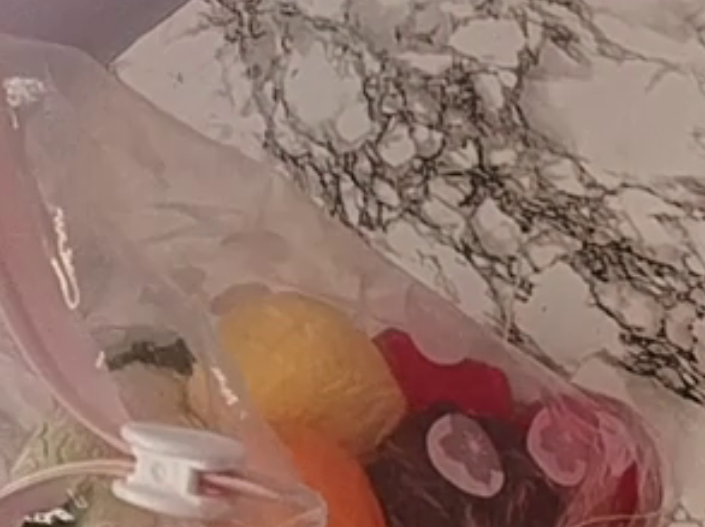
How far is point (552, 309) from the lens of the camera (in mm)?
410

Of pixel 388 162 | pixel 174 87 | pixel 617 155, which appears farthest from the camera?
pixel 174 87

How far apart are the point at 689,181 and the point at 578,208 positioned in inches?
2.42

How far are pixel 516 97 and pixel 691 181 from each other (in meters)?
0.126

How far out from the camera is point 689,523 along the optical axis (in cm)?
33.0

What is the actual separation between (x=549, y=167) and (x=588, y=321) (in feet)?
0.328

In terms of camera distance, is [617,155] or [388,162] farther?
[388,162]

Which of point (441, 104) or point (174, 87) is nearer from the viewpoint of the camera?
point (441, 104)

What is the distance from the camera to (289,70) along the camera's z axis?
58.5 centimetres

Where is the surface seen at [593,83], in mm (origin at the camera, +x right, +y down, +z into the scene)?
(142, -107, 471)

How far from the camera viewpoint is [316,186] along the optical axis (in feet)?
1.688

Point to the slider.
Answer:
(176, 468)

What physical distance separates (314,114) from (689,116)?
0.805ft

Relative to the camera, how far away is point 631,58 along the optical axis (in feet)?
1.537

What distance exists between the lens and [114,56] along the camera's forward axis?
703 mm

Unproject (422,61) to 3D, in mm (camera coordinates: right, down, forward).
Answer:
(45, -133, 536)

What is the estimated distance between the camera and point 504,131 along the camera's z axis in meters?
0.479

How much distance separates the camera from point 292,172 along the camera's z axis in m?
0.529
